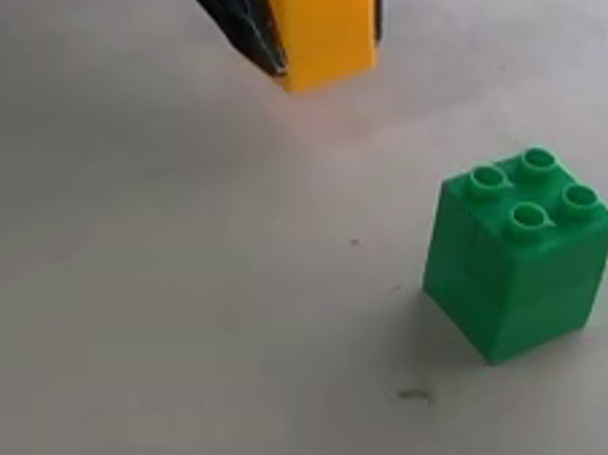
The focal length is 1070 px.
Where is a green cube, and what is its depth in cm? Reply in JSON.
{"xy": [520, 243], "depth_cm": 24.6}
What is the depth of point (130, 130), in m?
0.33
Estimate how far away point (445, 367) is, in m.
0.26
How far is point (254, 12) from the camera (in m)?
0.30
